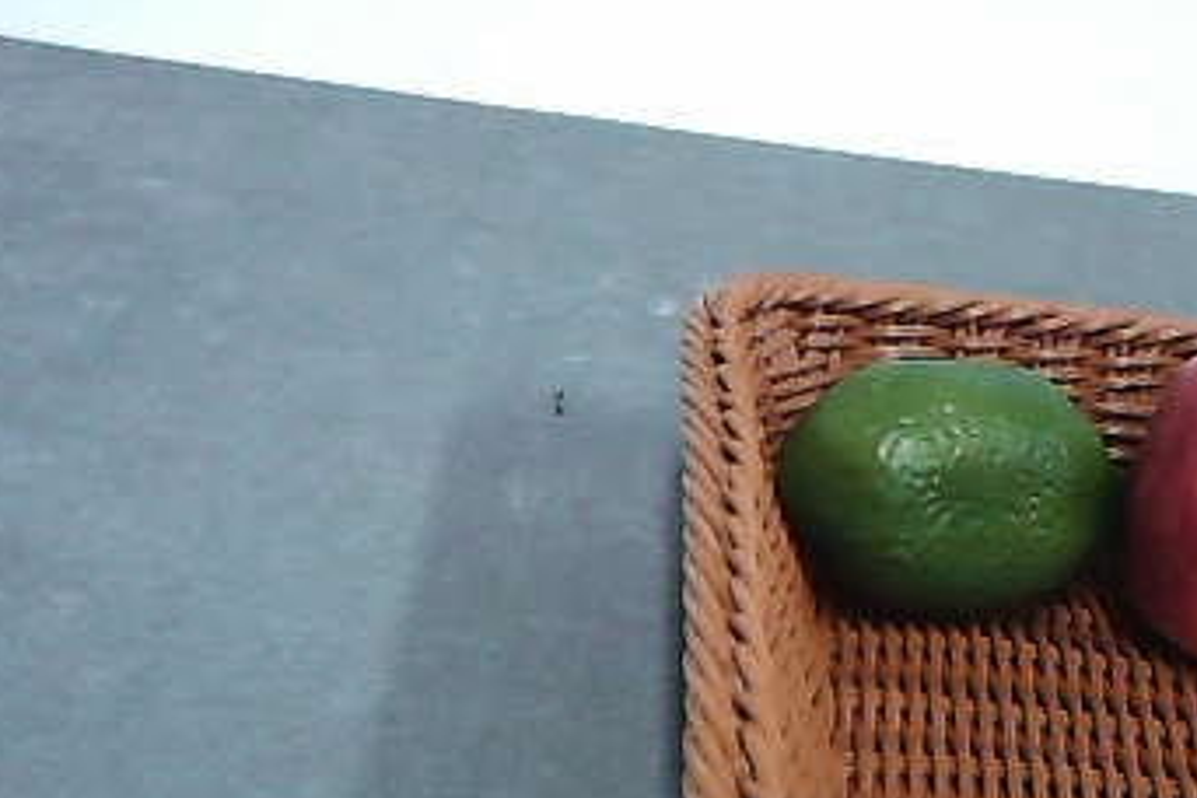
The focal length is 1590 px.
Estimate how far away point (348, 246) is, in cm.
54.6
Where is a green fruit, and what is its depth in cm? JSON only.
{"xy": [939, 484], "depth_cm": 34.2}
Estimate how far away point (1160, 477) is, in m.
0.352
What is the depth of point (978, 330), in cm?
40.4
